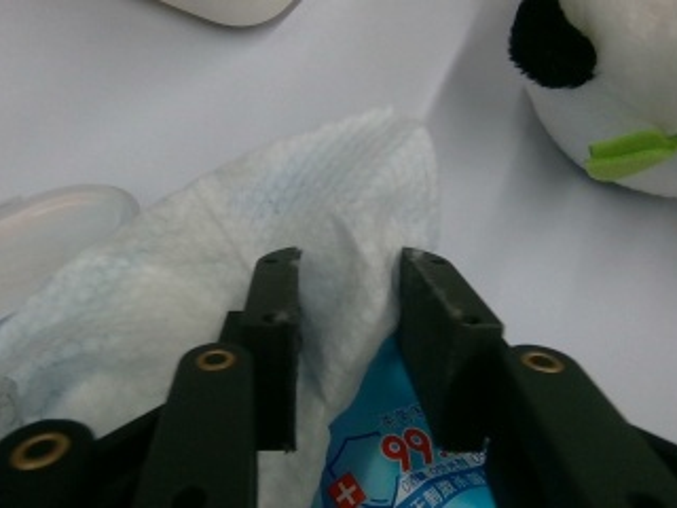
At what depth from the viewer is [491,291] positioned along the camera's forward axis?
19.1 cm

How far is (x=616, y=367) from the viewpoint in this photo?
7.15 inches

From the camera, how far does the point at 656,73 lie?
0.511 feet

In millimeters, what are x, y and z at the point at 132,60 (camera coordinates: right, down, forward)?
(-107, -100, 230)

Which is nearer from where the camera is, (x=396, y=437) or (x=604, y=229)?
(x=396, y=437)

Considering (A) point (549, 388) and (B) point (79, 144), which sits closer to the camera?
(A) point (549, 388)

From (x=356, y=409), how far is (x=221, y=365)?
1.54 inches

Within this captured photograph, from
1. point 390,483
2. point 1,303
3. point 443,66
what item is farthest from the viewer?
point 443,66

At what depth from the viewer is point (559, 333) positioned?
185mm

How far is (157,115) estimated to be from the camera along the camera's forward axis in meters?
0.216

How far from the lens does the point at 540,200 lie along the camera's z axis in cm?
21.1

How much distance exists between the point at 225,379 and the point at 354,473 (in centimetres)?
5.7

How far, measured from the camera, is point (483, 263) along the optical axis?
0.643ft

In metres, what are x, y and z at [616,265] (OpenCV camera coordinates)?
(0.117, 0.005, 0.200)

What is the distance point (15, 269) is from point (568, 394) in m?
0.194

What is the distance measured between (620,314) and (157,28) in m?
0.261

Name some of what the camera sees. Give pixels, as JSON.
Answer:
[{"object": "white wipe", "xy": [284, 227]}]

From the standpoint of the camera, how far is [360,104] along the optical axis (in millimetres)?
227
